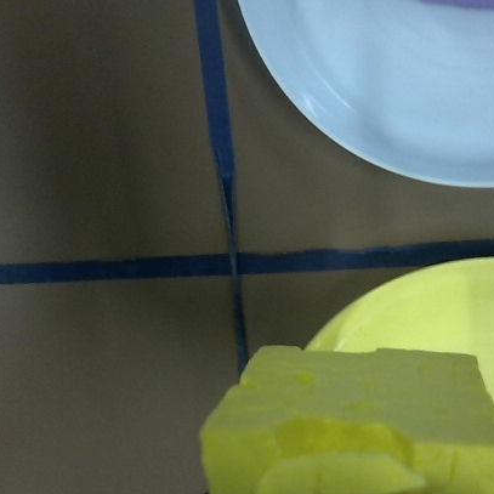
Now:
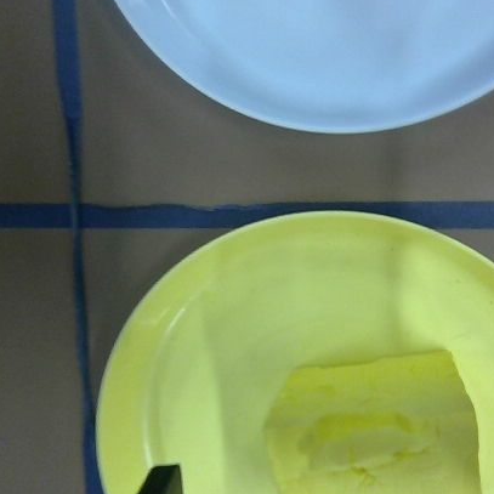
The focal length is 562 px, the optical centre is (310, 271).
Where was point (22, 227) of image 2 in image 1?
[185, 276]
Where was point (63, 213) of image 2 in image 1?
[223, 262]
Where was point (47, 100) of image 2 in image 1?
[203, 162]
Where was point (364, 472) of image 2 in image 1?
moved
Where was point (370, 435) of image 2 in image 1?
moved
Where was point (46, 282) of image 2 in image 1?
[210, 323]
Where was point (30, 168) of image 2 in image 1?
[191, 224]
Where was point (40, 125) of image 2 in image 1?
[198, 185]
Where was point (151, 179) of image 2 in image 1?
[302, 228]
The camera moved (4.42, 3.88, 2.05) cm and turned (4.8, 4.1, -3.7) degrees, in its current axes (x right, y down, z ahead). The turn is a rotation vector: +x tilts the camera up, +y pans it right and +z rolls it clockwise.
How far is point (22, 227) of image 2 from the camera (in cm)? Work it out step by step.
In image 1: (185, 276)
Lens distortion: small
Without the rotation = (185, 276) rotated by (-4.8, -4.1, 3.7) degrees = (140, 314)
Shift in x = 140 - 22 = 118 px
Pixels from centre = 140 - 310 = -170 px
Depth = (focal length * move right - pixels from centre * move ahead) / shift = (562 * 4.42 - (-170) * 2.05) / 118 = (2484.04 - (-348.5)) / 118 = 2832.54 / 118 = 24.0 cm
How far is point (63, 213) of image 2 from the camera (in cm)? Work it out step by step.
In image 1: (223, 262)
Lens distortion: small
Without the rotation = (223, 262) rotated by (-4.8, -4.1, 3.7) degrees = (180, 302)
Shift in x = 180 - 63 = 117 px
Pixels from centre = 180 - 310 = -130 px
Depth = (focal length * move right - pixels from centre * move ahead) / shift = (562 * 4.42 - (-130) * 2.05) / 117 = (2484.04 - (-266.5)) / 117 = 2750.54 / 117 = 23.5 cm
